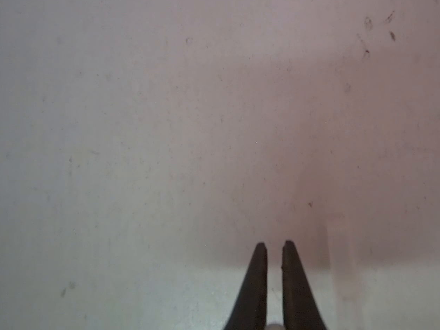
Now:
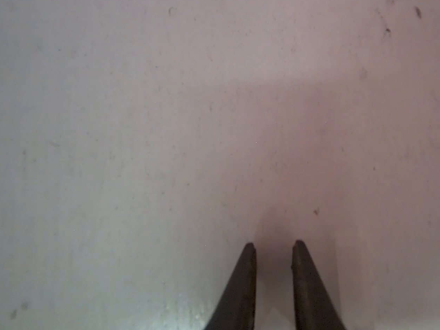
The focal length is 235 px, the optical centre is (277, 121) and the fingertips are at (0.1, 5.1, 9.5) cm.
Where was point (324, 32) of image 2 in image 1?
[314, 54]
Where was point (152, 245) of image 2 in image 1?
[175, 234]
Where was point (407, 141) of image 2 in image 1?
[385, 143]
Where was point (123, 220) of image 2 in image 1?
[151, 214]
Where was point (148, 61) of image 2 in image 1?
[169, 82]
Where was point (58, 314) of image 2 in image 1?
[99, 292]
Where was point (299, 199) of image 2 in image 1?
[296, 194]
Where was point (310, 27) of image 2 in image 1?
[302, 50]
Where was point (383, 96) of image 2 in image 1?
[365, 106]
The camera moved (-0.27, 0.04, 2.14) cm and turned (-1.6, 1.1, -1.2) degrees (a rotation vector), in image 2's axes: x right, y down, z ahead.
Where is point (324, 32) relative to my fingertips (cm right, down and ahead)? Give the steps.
Match in image 1: (314, 54)
Lens distortion: small
Without the rotation = (314, 54) rotated by (1.6, -1.1, 1.2) degrees = (311, 48)
Shift in y = 48 − 32 = 16 px
Pixels from centre = 48 − 121 = -73 px
Depth = (focal length × move down − pixels from centre × move ahead) ÷ shift = (235 × 0.04 − (-73) × 2.14) ÷ 16 = (9.4 − (-156.22)) ÷ 16 = 165.62 ÷ 16 = 10.4 cm
Right of the camera ≈ 2.1 cm
Down from the camera ≈ -3.6 cm
Offset = (right, down, depth) − fingertips = (2.1, -3.6, 10.4) − (0.1, 5.1, 9.5) = (2.0, -8.7, 0.9) cm
If I closed now, would that point be between the fingertips? no
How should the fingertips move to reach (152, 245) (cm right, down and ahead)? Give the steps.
Match in image 1: (175, 234)
Lens distortion: small, but non-square pixels can throw off triangulation
Depth by eye ≈ 9.9 cm
Right of the camera ≈ -5.2 cm
Down from the camera ≈ 4.9 cm
Offset = (right, down, depth) − fingertips = (-5.2, 4.9, 9.9) − (0.1, 5.1, 9.5) = (-5.3, -0.2, 0.4) cm
If I closed now, would that point be between the fingertips? no
